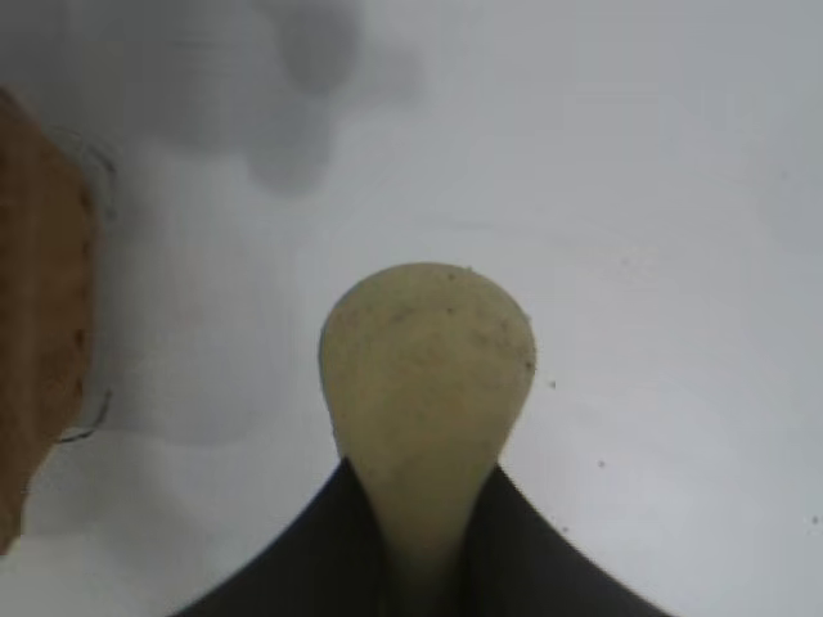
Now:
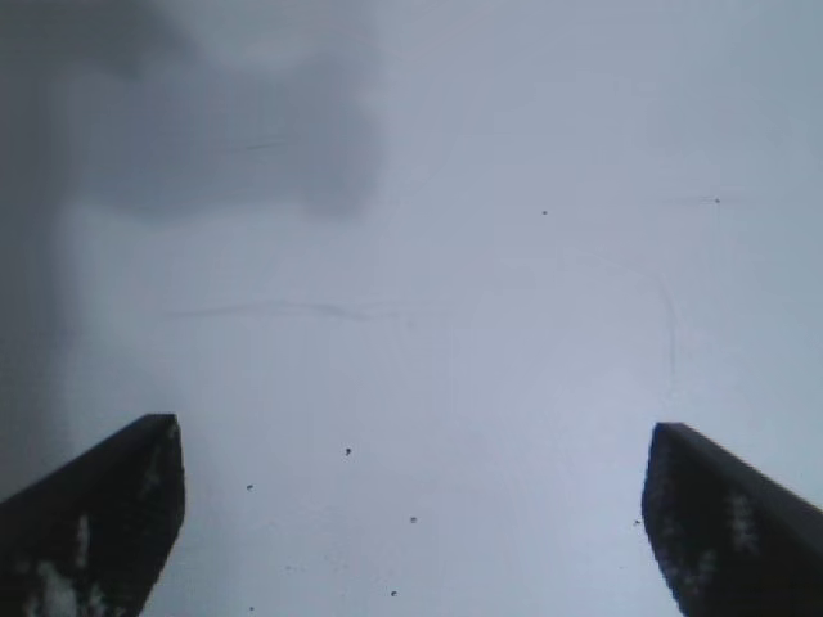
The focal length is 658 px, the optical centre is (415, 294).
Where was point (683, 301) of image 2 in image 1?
out of view
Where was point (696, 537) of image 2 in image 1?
on the gripper
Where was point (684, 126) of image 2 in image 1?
out of view
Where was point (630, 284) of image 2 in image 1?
out of view
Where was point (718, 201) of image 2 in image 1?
out of view
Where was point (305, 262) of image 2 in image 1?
[574, 210]
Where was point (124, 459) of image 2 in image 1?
on the gripper
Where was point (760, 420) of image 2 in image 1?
out of view
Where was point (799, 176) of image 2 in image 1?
out of view
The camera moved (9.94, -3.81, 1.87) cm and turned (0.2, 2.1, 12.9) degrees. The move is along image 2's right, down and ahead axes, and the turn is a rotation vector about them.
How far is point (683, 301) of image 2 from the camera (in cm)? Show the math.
Match in image 1: out of view, so can't triangulate
Depth by eye ≈ 28.9 cm
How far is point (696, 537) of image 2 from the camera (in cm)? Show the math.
Match in image 1: it moves with the camera, so can't triangulate
Depth by eye ≈ 10.4 cm
